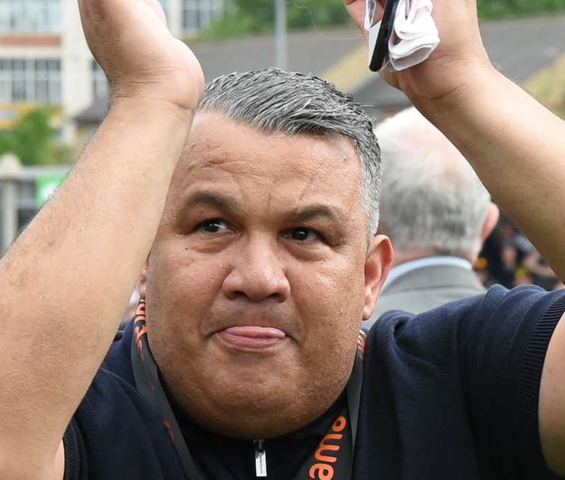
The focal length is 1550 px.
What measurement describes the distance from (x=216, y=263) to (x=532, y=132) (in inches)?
17.2

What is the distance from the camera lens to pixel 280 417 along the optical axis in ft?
6.68

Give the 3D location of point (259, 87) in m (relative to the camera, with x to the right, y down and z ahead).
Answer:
(-0.03, -0.21, 2.08)

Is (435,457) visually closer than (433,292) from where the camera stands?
Yes

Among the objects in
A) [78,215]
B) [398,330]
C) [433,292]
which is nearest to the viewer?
[78,215]

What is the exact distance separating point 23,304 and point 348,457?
21.1 inches

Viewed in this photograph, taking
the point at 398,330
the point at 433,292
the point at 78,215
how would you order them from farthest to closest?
the point at 433,292 > the point at 398,330 > the point at 78,215

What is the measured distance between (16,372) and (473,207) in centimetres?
220

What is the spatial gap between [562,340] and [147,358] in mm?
557

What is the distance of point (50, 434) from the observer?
5.83 feet

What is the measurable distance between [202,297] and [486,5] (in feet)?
207

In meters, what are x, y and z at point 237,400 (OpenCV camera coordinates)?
(-0.06, 0.21, 2.01)

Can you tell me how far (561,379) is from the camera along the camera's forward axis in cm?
201

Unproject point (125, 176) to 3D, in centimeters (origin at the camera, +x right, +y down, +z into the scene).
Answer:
(-19, -8, 183)

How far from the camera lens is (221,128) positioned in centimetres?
205

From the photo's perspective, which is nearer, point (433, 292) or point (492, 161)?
point (492, 161)

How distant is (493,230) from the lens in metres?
4.50

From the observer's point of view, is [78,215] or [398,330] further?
[398,330]

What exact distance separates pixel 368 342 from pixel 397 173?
161cm

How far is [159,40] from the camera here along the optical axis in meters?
1.88

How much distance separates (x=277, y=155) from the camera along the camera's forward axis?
2022 millimetres

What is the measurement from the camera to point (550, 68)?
46.3 meters

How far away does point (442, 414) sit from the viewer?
2103mm
